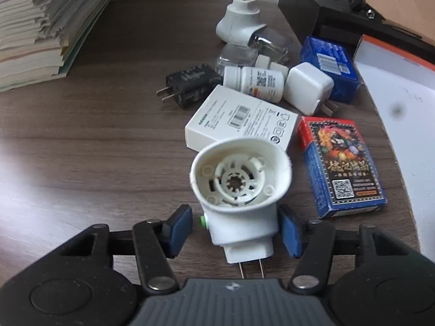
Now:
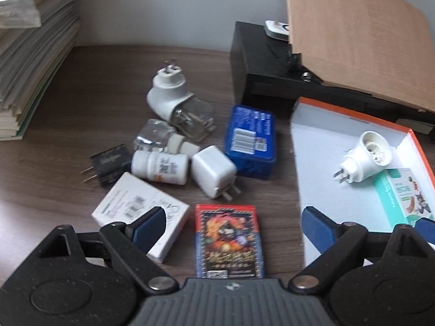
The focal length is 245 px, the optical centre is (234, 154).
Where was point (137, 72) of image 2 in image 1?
[191, 15]
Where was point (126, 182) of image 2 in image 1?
[222, 93]
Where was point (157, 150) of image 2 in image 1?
[248, 66]
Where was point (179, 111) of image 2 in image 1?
[256, 38]
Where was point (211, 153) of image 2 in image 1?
[308, 67]
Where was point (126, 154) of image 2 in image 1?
[211, 72]
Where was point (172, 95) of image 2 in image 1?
[248, 22]
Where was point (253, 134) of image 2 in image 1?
[334, 59]
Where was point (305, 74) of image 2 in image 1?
[369, 11]
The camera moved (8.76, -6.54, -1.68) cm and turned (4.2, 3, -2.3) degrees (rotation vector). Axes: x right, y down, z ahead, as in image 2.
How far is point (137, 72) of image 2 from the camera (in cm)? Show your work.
Same point in image 1: (191, 15)
Lens distortion: too large to triangulate
Estimated depth ~ 38.7 cm
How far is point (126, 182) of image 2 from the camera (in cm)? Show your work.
Same point in image 1: (222, 93)
Lens distortion: too large to triangulate
Estimated depth ~ 22.6 cm
